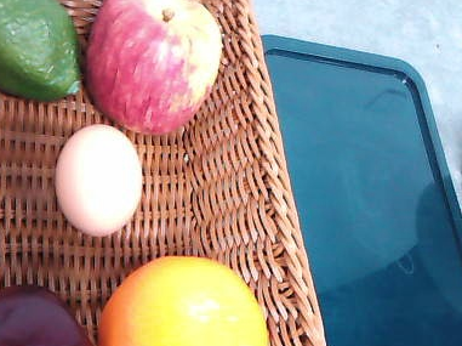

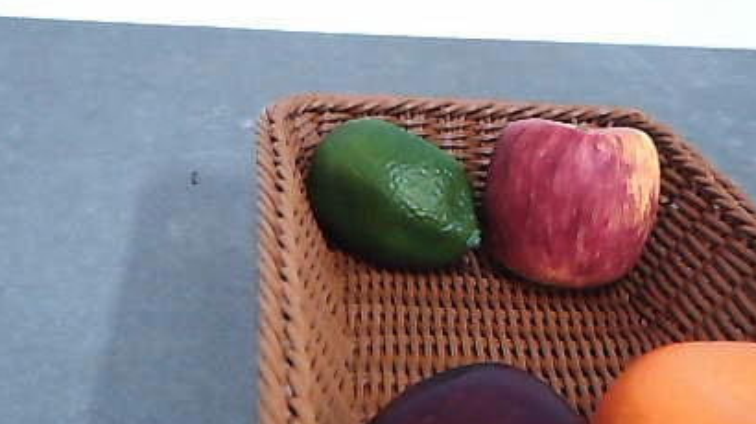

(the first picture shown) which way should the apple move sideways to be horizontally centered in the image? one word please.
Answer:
right
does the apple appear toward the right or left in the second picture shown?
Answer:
right
